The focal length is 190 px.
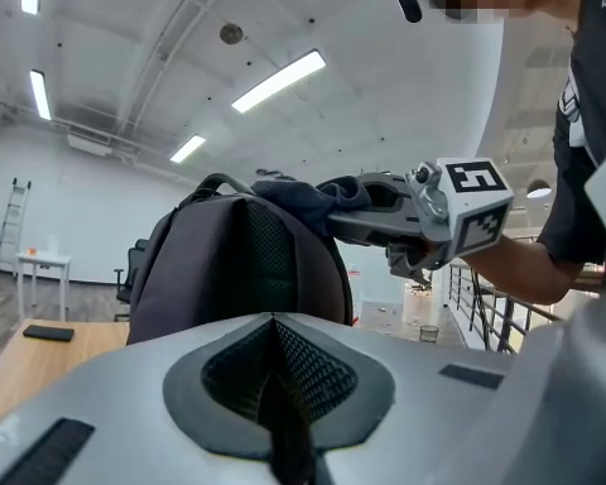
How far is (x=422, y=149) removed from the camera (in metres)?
4.217

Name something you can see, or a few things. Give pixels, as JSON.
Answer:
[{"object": "backpack", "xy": [234, 265]}]

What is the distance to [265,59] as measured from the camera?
1.956 m

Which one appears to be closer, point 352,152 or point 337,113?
point 337,113

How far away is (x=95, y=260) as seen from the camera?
8.463ft

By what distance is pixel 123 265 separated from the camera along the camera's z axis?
121.33 inches

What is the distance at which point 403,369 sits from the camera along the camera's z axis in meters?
0.068

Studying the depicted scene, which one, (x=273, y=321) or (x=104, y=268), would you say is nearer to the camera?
(x=273, y=321)

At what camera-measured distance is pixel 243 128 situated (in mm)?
3493

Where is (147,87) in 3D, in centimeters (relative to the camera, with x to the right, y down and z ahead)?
(-240.3, -244.8, 182.2)

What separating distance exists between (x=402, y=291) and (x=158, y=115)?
6993mm

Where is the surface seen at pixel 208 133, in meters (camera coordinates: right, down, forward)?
(-2.035, -2.421, 3.482)

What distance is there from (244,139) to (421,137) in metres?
4.172

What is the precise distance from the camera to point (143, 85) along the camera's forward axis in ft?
5.738

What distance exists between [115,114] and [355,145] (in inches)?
210.47

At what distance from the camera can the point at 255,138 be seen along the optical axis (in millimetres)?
3907

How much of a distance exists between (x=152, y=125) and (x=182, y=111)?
36.14 inches
